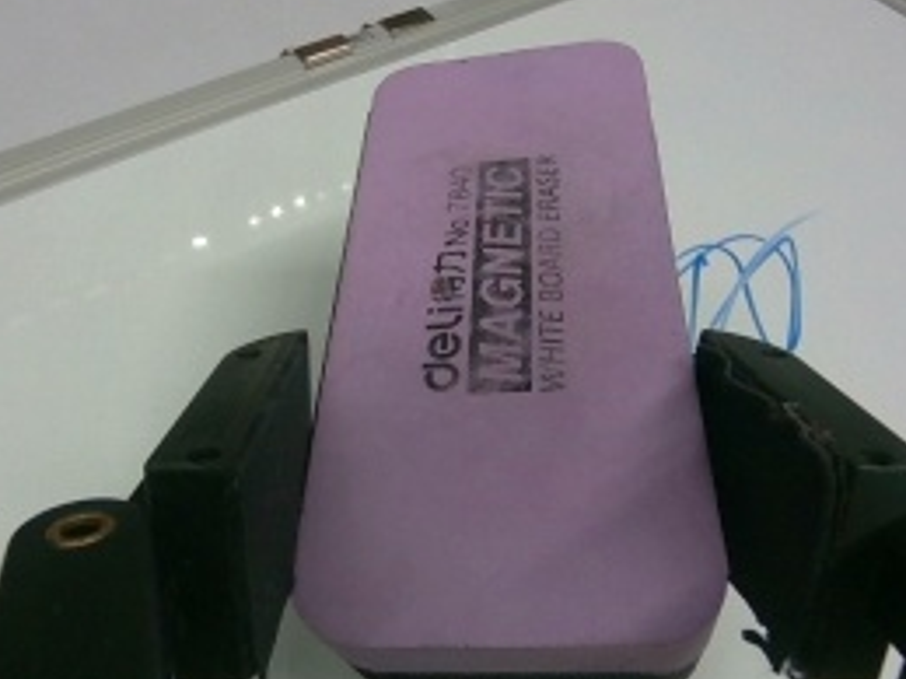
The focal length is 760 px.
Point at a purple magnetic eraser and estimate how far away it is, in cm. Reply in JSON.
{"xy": [508, 551], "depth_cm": 8.4}
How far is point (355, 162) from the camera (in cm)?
21.6
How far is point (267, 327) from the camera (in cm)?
18.1
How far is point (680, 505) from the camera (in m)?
0.09
